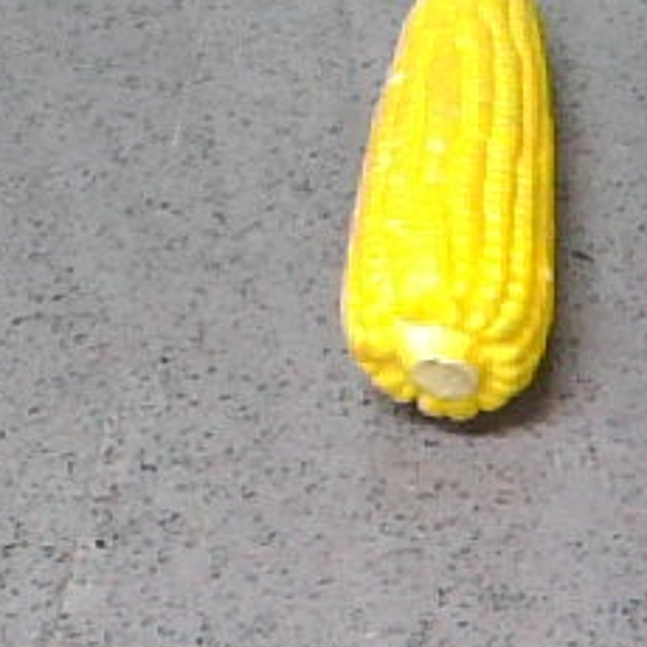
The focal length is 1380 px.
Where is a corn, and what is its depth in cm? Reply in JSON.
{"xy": [448, 254], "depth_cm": 32.5}
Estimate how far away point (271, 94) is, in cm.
44.0
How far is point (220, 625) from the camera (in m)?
0.319
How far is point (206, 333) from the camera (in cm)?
37.7
